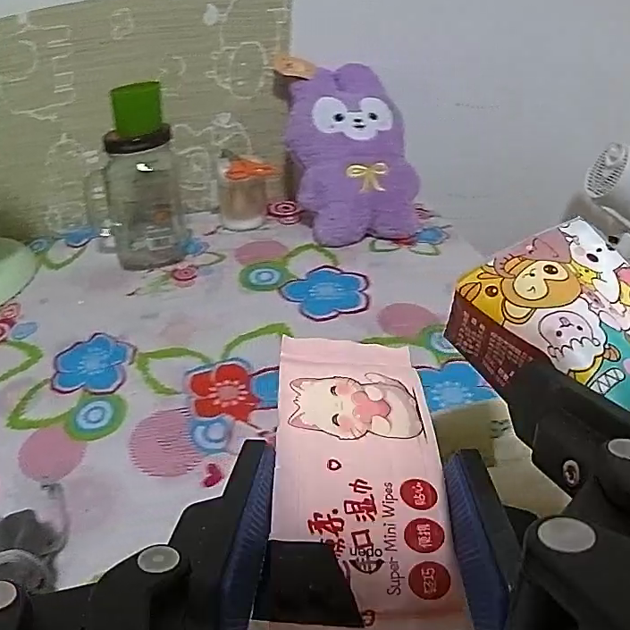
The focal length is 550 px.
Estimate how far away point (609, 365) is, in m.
0.111
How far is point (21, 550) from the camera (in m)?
0.236
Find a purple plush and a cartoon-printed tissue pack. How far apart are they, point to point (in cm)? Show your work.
Purple plush: pixel (358, 185), depth: about 57.4 cm
Cartoon-printed tissue pack: pixel (562, 298), depth: about 12.3 cm
Gap across the image: about 14.3 cm
Depth gap = 57.4 - 12.3 = 45.1 cm
Distance = sqrt(gap across the image^2 + depth gap^2) = sqrt(14.3^2 + 45.1^2) = 47.3 cm
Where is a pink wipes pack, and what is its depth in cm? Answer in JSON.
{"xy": [358, 483], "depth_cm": 11.8}
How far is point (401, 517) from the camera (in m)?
0.111
